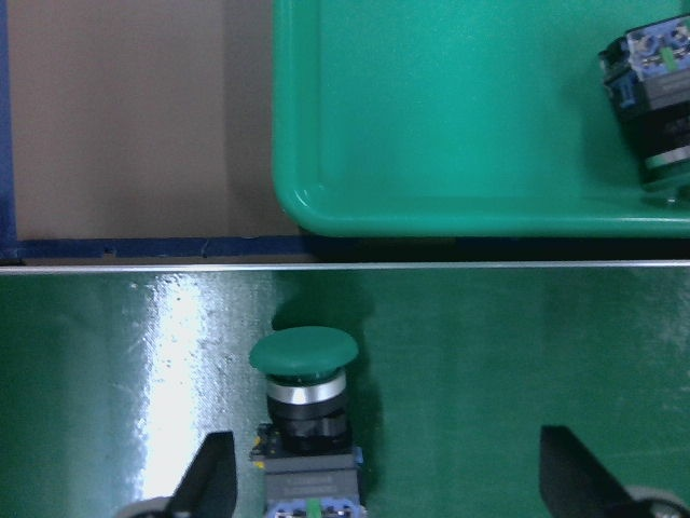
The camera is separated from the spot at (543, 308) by 0.200 metres.
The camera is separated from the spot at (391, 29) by 0.257 metres.
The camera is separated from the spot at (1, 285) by 0.194 metres.
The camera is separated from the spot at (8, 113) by 0.261 metres.
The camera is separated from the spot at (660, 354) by 0.201 metres.
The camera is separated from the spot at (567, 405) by 0.202 metres.
